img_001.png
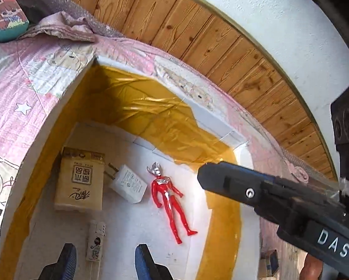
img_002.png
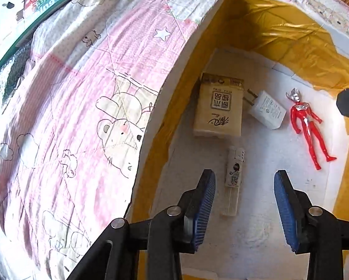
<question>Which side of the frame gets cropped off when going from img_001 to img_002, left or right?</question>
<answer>right</answer>
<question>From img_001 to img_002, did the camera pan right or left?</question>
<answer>left</answer>
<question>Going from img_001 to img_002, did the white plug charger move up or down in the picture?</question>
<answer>up</answer>
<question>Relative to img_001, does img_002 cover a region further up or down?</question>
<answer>down</answer>
